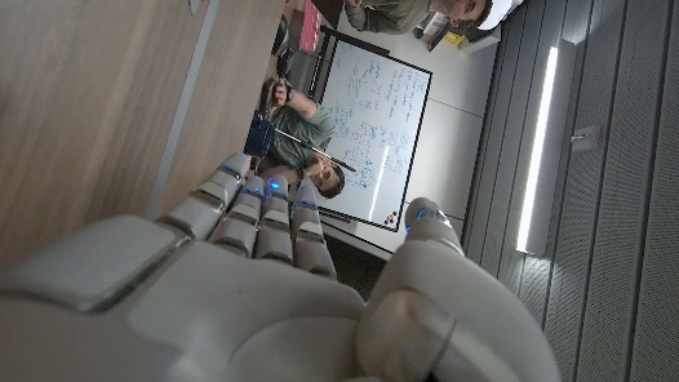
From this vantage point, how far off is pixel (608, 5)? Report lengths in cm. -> It's about 172.1cm away.
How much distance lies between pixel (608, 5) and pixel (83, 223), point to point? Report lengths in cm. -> Roughly 254.9cm.
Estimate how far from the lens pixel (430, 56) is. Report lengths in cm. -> Pixel (430, 56) sits about 263.1cm away.
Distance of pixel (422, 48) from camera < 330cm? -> Yes
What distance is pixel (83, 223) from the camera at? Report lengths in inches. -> 6.2in or so.
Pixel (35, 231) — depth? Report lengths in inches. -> Estimated at 5.1in.
